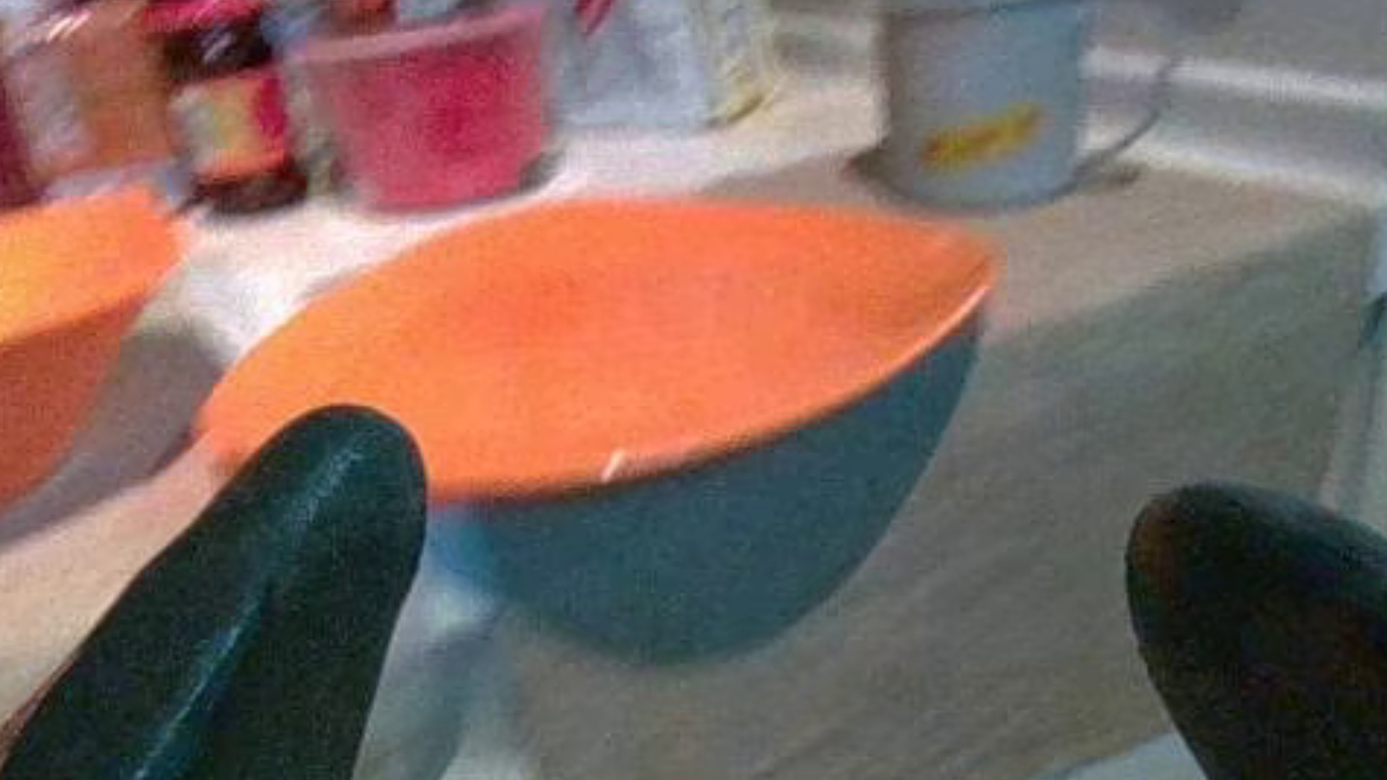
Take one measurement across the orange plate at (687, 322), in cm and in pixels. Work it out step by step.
Actual size ≈ 22.9 cm
Opposite edges: (201, 415), (996, 264)
Size in pixels = √((996 - 201)² + (415 - 264)²) = 809 px
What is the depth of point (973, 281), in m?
0.341
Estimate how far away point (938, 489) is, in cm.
36.6
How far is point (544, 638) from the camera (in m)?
0.328
